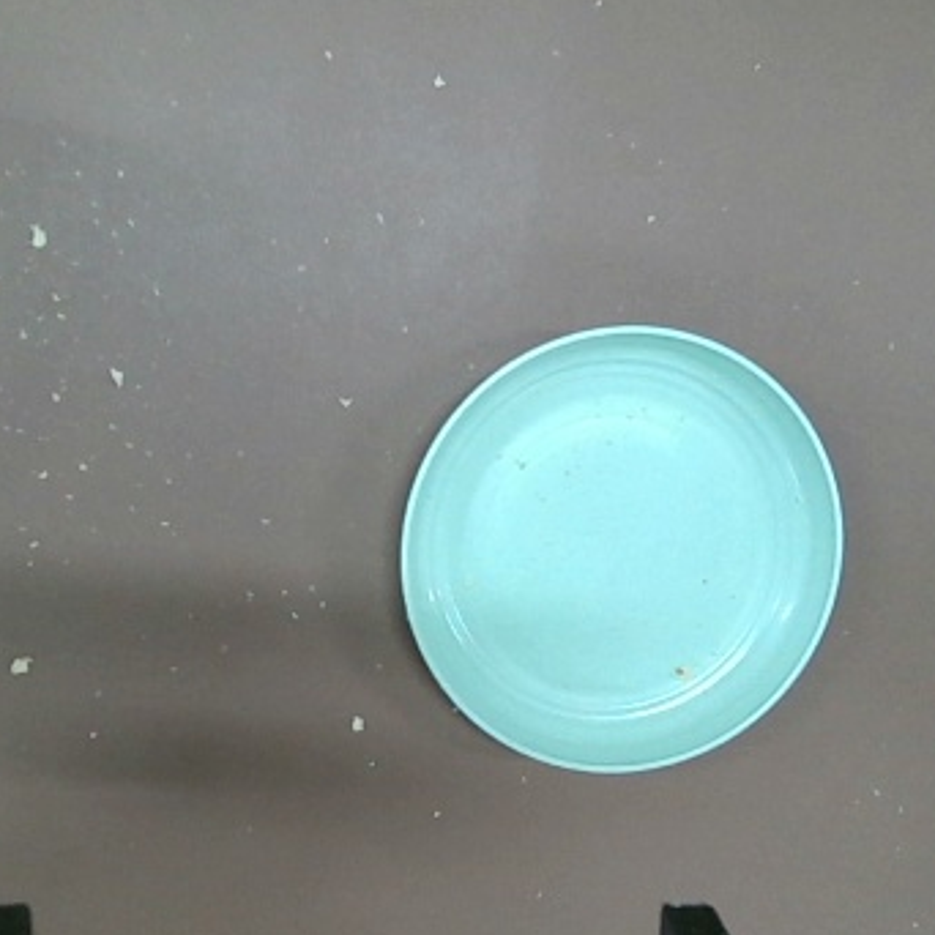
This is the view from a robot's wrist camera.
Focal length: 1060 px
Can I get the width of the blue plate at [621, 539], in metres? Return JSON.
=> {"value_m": 0.200}
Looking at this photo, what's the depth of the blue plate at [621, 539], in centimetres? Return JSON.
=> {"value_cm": 48.5}
